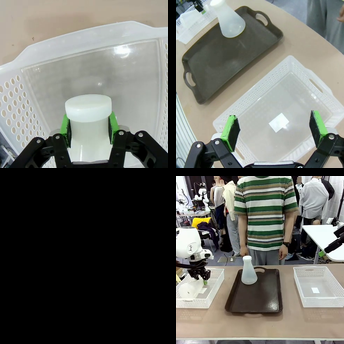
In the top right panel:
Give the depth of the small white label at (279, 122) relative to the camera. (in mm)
363
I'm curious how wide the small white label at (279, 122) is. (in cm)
5.1
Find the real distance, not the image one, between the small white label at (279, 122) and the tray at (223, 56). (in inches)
12.6
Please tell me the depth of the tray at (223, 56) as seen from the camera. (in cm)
45.8
